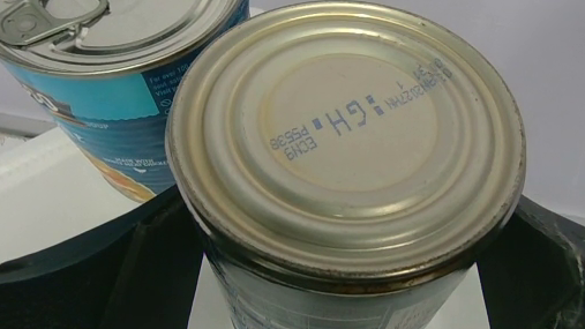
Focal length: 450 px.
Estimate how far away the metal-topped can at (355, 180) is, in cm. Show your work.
True span: about 7.1 cm
Opposite edges: (205, 241), (519, 115)
Apparent span = sqrt((519 - 205)^2 + (241 - 115)^2) = 338 px
Depth = focal length * true span / apparent span = 450 * 7.1 / 338 = 9.5 cm
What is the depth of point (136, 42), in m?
0.14
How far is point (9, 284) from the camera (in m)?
0.06
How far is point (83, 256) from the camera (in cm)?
8.1
